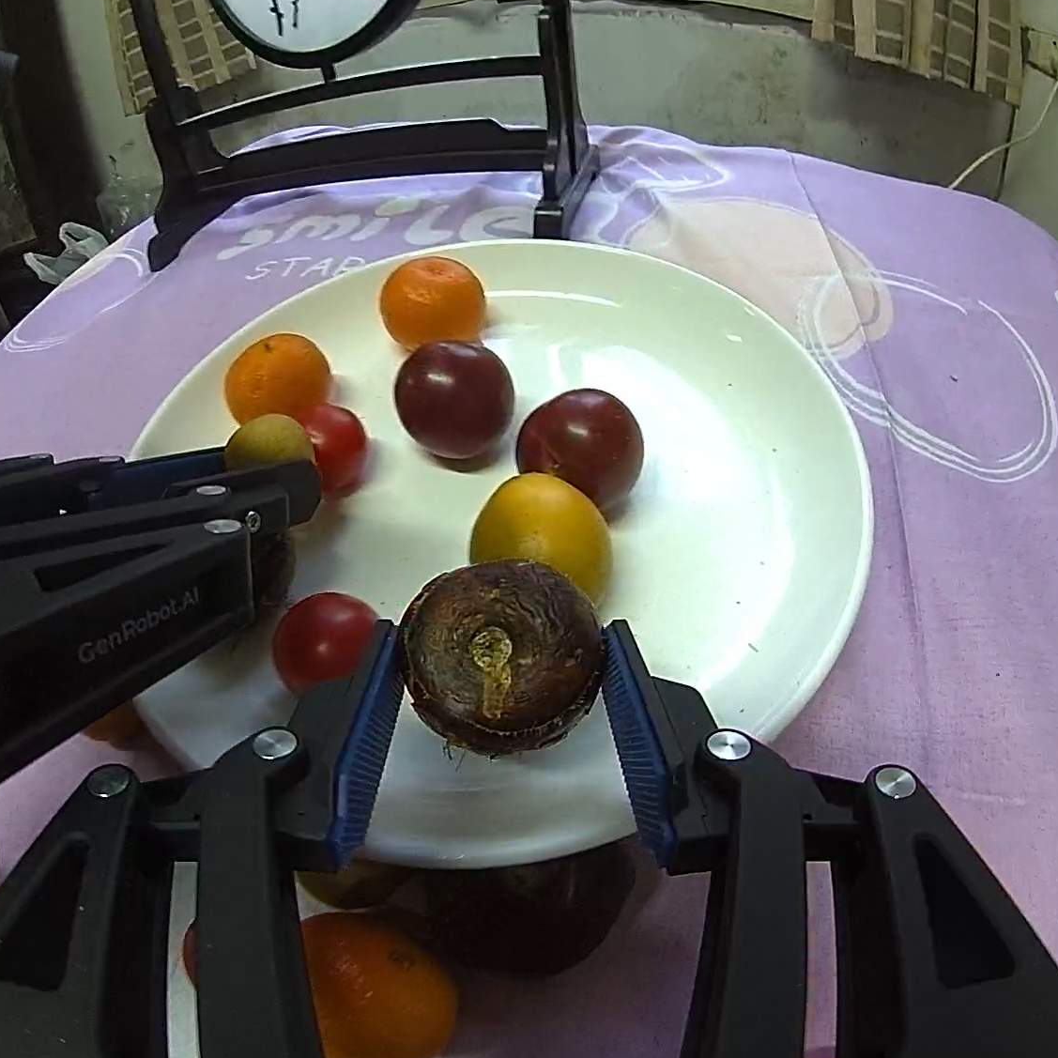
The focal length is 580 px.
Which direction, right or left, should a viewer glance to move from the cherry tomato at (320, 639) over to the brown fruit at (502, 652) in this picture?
right
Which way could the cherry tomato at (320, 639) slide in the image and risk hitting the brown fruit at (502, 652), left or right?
right
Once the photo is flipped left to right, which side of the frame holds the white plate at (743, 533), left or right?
left
